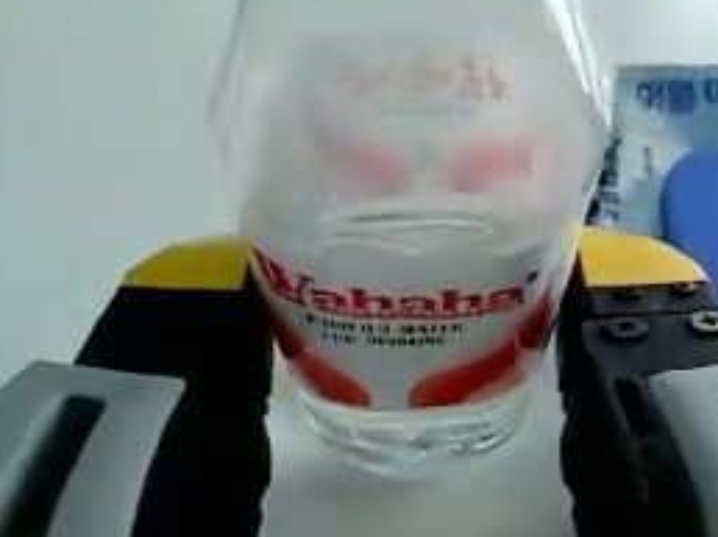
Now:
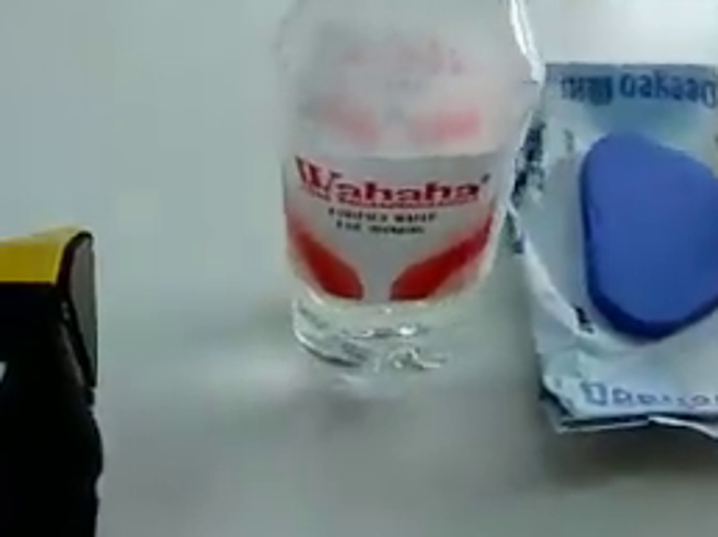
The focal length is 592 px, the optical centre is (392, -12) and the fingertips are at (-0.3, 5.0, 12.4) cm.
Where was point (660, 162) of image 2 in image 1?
out of view
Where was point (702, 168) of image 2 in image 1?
out of view
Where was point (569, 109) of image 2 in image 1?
[646, 120]
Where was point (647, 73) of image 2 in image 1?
out of view
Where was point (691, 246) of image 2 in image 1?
out of view
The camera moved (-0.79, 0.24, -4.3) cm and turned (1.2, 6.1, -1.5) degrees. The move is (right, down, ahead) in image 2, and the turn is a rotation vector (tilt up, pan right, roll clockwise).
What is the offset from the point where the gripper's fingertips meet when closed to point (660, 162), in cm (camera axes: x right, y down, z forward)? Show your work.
Same point in image 1: out of view, so can't triangulate
Depth by eye ≈ 24.7 cm
Right of the camera ≈ 12.5 cm
Down from the camera ≈ 8.1 cm
From the fingertips = (right, down, depth) − fingertips = (12.5, 8.1, 24.7) − (-0.3, 5.0, 12.4) = (12.8, 3.1, 12.3) cm
Between the fingers? no
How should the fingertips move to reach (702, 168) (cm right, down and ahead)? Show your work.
Same point in image 1: out of view, so can't triangulate
Depth by eye ≈ 24.2 cm
Right of the camera ≈ 14.6 cm
Down from the camera ≈ 8.4 cm
From the fingertips = (right, down, depth) − fingertips = (14.6, 8.4, 24.2) − (-0.3, 5.0, 12.4) = (14.9, 3.4, 11.8) cm
Between the fingers? no
